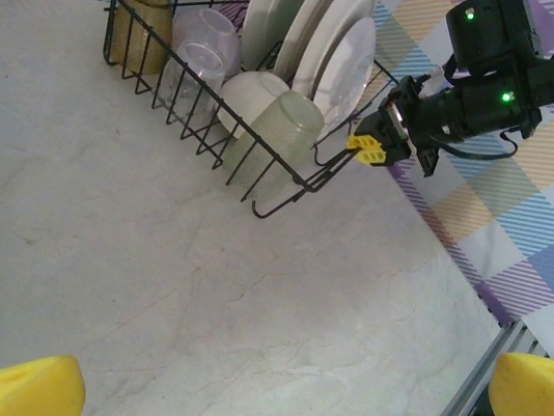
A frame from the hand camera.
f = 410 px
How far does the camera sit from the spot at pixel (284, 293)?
approximately 18.3 inches

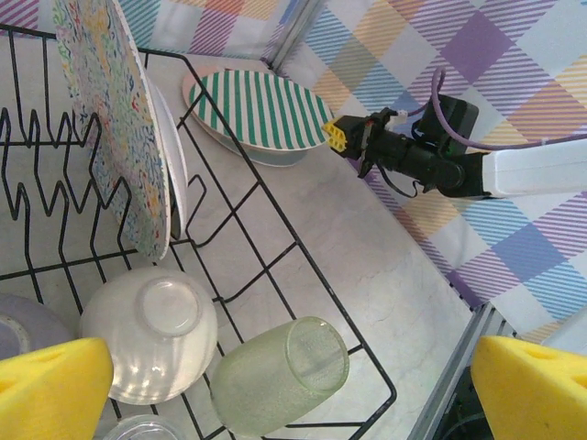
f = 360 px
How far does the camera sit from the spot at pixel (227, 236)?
approximately 18.4 inches

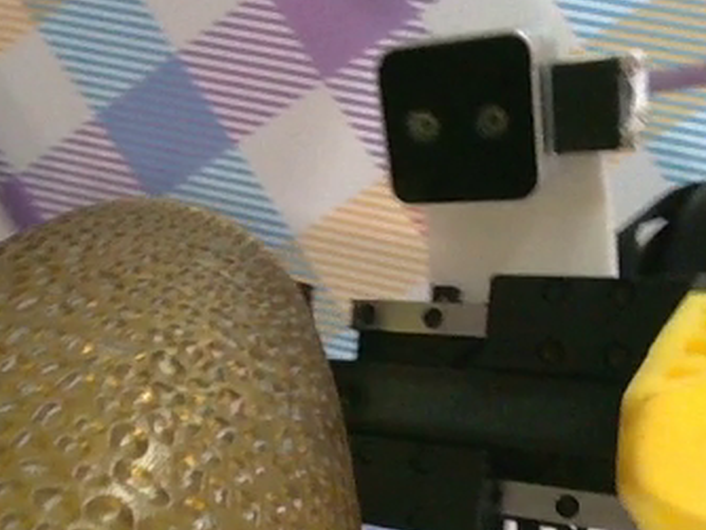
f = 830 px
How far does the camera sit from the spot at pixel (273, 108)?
approximately 26.5 inches

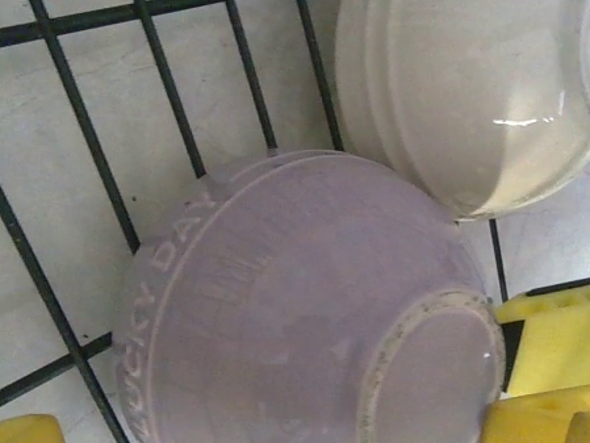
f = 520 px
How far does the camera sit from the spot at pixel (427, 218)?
approximately 5.2 inches

